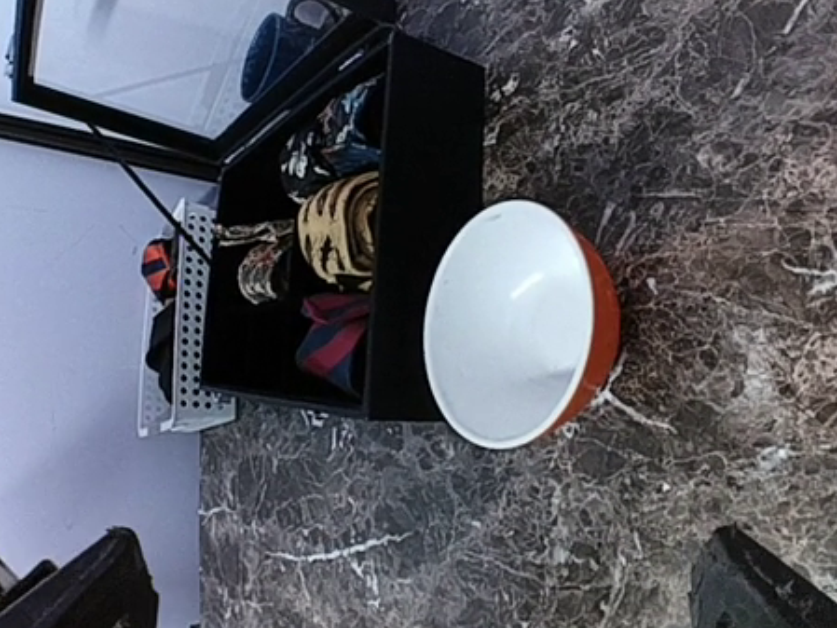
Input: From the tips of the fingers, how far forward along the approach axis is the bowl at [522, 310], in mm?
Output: 229 millimeters
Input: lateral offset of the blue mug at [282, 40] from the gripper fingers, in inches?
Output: 4 inches to the left
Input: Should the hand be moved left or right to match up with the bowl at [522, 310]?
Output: Right
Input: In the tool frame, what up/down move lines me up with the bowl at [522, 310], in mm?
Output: 86 millimeters down
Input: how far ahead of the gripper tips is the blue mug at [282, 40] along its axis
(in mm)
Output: 427 millimeters
